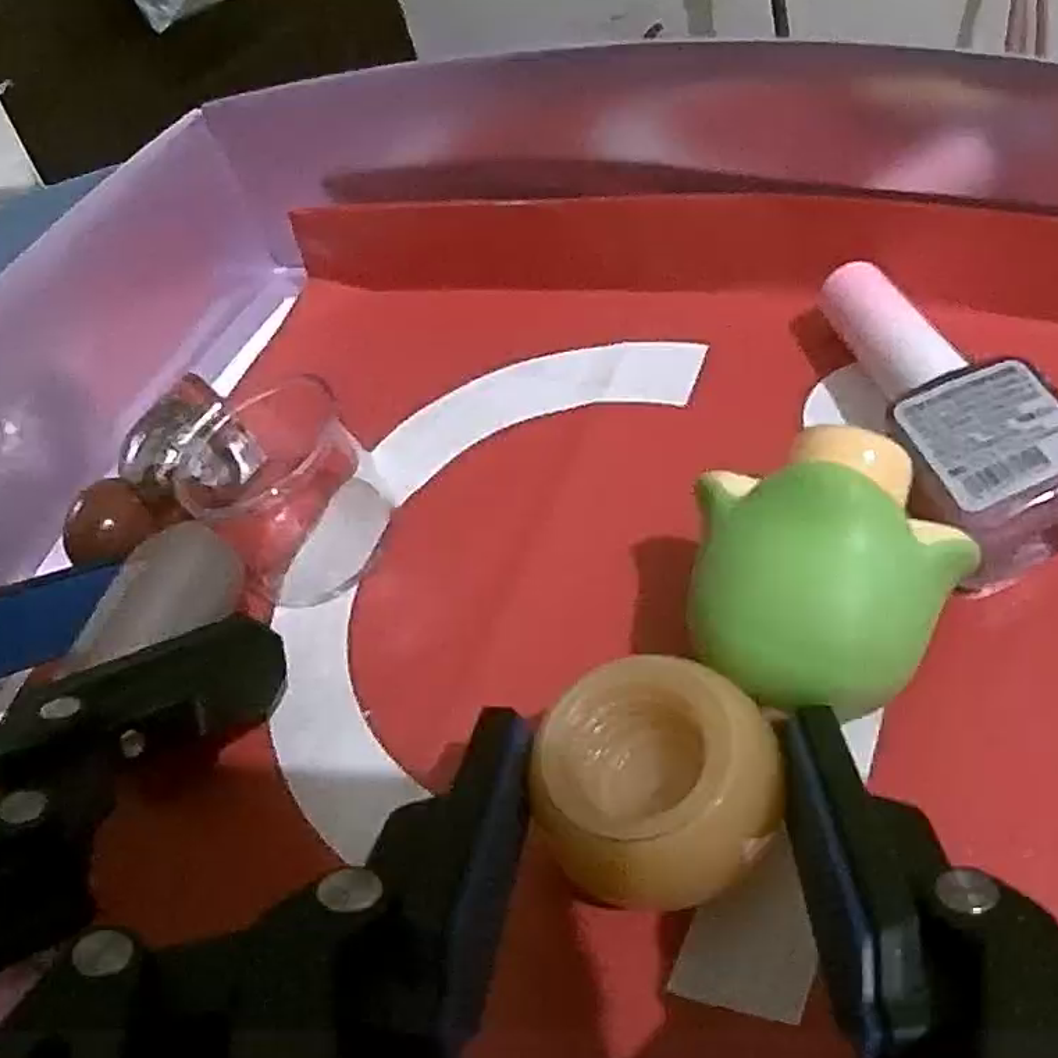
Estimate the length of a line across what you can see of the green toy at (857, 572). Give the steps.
Actual size: about 4.1 cm
Edges: (697, 561), (960, 580)
Size in the image = sqrt((960 - 697)^2 + (580 - 561)^2) = 264 px
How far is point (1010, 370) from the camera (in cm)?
14.7
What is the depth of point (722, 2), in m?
1.178
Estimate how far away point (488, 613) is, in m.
0.164
